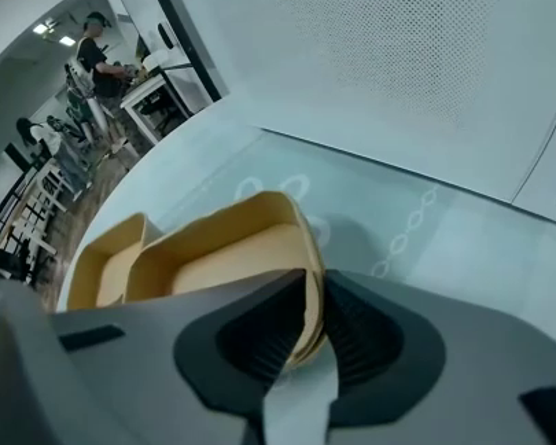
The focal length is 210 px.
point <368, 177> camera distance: 20 centimetres
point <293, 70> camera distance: 16 centimetres
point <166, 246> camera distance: 19 centimetres
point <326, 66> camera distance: 13 centimetres
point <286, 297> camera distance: 10 centimetres
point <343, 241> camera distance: 18 centimetres
